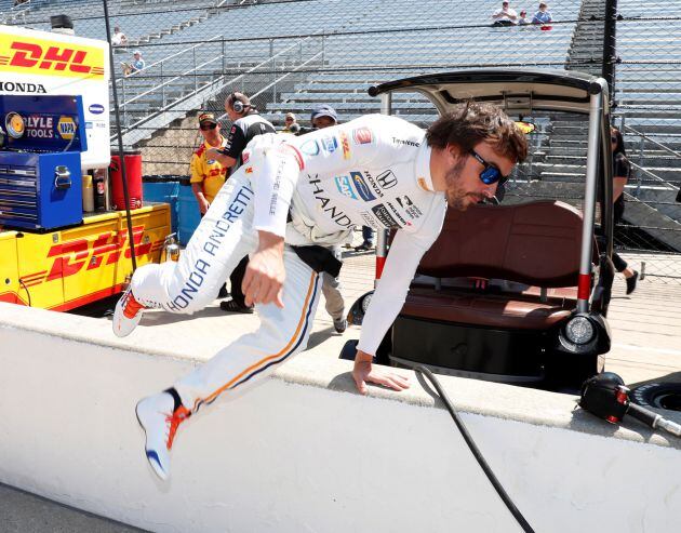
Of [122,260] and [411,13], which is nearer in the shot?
[122,260]

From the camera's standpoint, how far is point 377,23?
15.8 meters

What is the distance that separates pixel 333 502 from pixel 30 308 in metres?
1.69

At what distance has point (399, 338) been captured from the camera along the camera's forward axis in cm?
353

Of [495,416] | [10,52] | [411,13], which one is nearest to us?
[495,416]

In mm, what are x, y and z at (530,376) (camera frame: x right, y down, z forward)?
(951, 553, 3311)

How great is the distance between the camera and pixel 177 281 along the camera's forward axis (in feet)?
7.74

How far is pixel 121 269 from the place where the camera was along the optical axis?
19.7ft

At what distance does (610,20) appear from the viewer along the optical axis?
6770 millimetres

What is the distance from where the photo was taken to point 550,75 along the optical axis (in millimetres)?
3314

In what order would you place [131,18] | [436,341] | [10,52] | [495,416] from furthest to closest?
1. [131,18]
2. [10,52]
3. [436,341]
4. [495,416]

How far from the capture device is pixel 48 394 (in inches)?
115

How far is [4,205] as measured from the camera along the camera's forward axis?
510 cm

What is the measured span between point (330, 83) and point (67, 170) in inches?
382

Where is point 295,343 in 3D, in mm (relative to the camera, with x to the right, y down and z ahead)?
(-159, 272, 2344)

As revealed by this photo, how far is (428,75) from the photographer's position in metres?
3.88

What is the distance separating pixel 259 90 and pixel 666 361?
11.2 meters

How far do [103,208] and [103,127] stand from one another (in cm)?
88

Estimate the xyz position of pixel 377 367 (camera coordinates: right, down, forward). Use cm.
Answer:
(14, 37, 246)

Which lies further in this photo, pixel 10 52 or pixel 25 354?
pixel 10 52

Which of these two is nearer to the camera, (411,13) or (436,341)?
(436,341)

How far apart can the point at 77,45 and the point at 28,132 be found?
1.08 metres

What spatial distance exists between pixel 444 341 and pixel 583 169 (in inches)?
296
